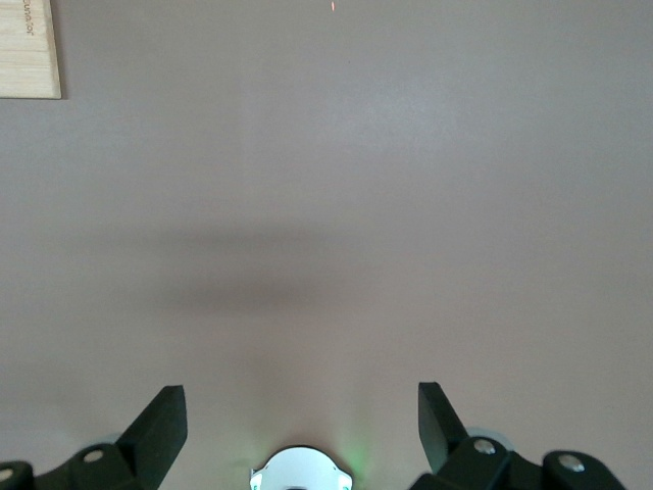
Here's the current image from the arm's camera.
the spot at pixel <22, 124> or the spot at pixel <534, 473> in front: the spot at pixel <534, 473>
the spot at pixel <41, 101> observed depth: 23.6 inches
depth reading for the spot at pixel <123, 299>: 26.1 inches
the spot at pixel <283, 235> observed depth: 25.1 inches
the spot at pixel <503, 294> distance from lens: 25.7 inches
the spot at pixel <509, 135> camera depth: 23.7 inches
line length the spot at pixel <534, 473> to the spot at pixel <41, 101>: 29.8 inches
